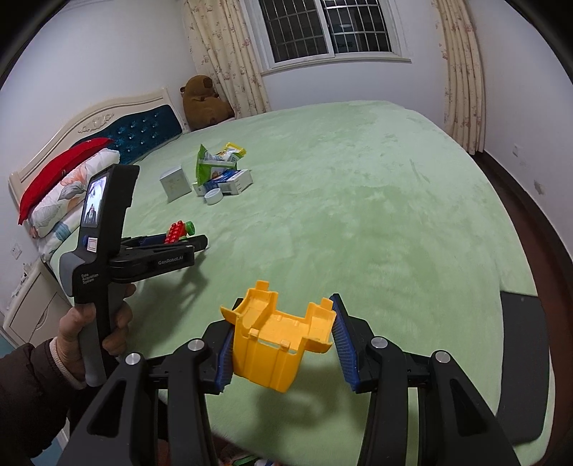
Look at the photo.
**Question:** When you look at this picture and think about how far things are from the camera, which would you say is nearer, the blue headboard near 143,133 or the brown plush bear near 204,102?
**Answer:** The blue headboard.

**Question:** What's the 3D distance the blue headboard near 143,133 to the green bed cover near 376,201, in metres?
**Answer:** Approx. 2.043 metres.

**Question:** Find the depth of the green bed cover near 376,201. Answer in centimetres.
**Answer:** Approx. 26.2 centimetres.

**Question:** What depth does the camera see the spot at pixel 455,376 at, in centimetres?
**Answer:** Approx. 4.7 centimetres.

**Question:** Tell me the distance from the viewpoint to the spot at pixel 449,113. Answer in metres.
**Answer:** Approx. 1.347 metres.

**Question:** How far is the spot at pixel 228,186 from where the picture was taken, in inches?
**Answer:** Approx. 14.7 inches.

